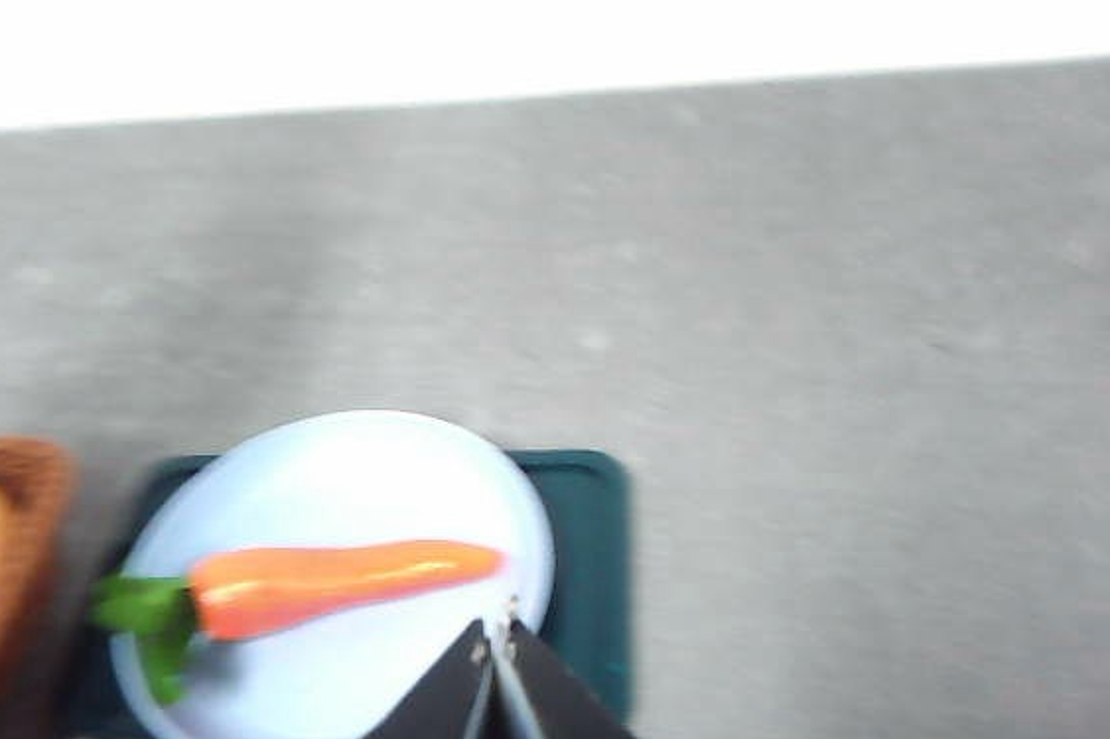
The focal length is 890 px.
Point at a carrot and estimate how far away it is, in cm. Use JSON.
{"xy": [249, 592], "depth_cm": 38.2}
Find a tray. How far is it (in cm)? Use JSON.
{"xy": [582, 483], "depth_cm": 44.4}
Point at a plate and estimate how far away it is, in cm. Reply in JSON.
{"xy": [275, 704], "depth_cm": 38.6}
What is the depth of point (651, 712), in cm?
37.2
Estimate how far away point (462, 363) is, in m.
0.512
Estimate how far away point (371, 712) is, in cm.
37.9
